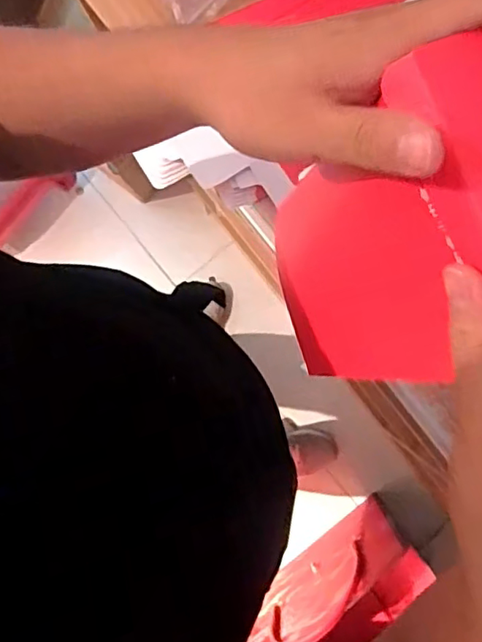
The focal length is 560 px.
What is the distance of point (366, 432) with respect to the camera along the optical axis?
1.304 meters

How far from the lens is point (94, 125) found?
0.266 m

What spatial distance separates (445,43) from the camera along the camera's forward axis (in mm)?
172

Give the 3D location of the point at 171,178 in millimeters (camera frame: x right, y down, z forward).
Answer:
(-65, -142, 543)

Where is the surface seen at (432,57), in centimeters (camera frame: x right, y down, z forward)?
(6.5, -8.9, 17.3)

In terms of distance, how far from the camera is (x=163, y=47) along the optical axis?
228 millimetres

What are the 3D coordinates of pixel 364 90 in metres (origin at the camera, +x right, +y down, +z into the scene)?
(0.044, -0.081, 0.183)

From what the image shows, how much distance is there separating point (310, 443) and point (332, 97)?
1149 millimetres

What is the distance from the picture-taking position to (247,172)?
0.527m

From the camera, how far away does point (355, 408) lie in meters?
1.307

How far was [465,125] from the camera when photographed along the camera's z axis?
0.591 feet

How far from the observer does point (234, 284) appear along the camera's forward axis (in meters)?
1.384

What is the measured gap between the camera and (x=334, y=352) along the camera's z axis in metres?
0.332
